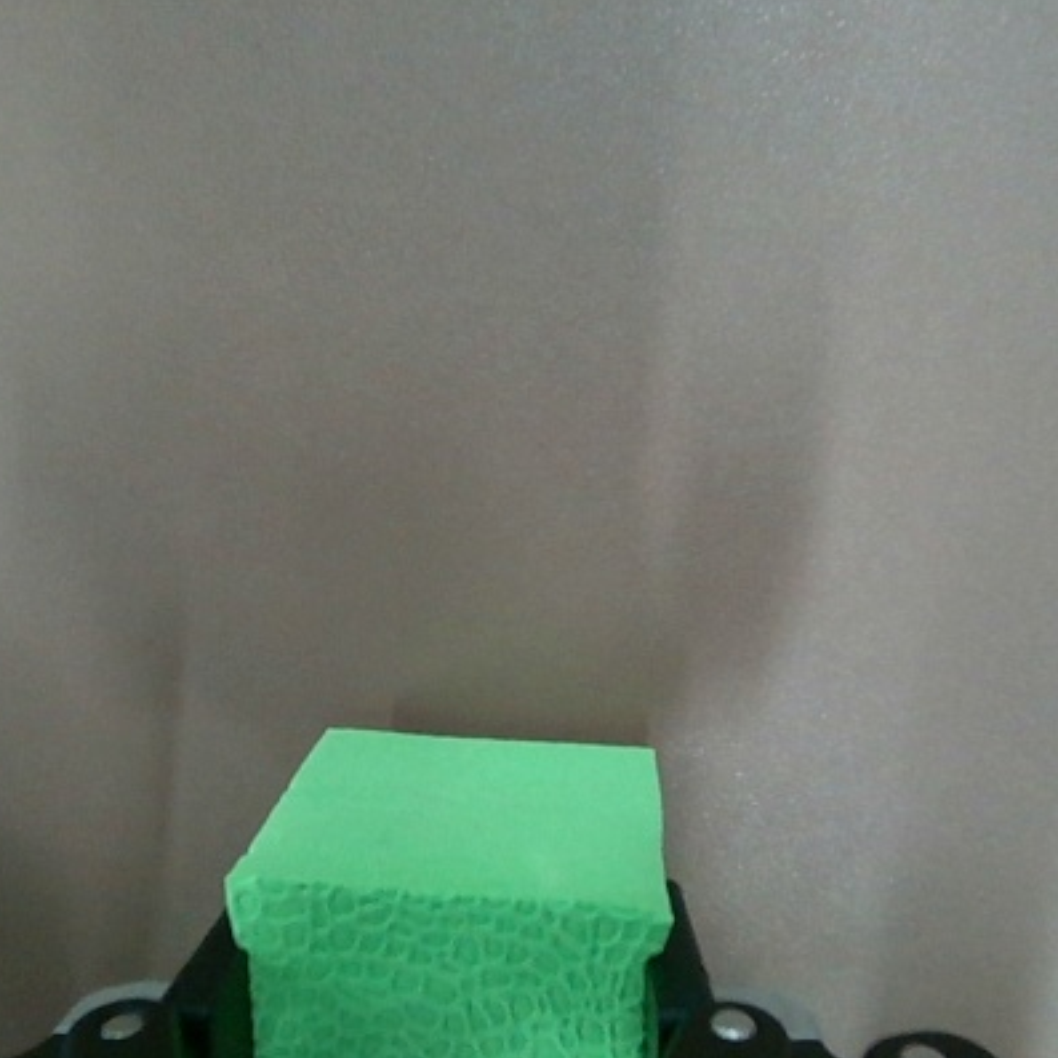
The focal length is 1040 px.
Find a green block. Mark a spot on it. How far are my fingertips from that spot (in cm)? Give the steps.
Where the fingertips would meet: at (458, 972), depth ~ 16.4 cm
Green block: at (451, 902), depth ~ 13.1 cm
Ahead = object depth - fingertip depth = 13.1 - 16.4 = -3.3 cm
Right of the fingertips ~ 0.1 cm
Down from the fingertips ~ -2.1 cm
Straight-line distance = sqrt(ahead**2 + right**2 + down**2) = sqrt((-3.3)**2 + 0.1**2 + (-2.1)**2) = 3.9 cm
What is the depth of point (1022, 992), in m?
0.20
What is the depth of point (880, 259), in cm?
17.6
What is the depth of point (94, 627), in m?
0.20
